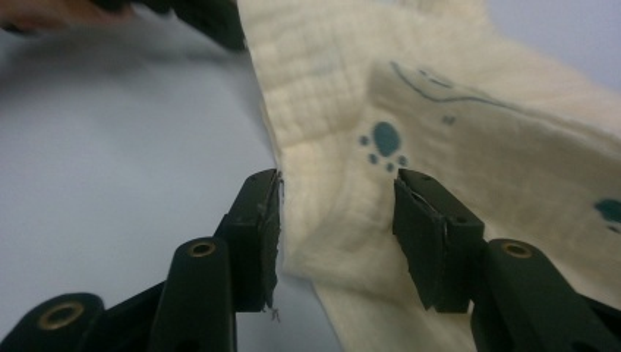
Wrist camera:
Which object lies further away from the lens, the spot at [365, 109] or the spot at [69, 204]? Reply in plain English.

Looks like the spot at [69, 204].

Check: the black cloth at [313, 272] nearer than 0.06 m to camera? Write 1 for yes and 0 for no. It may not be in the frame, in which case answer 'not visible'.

not visible

depth from camera for the spot at [536, 25]
I need it in meters. Reply in plain English.

It's roughly 0.164 m from the lens.

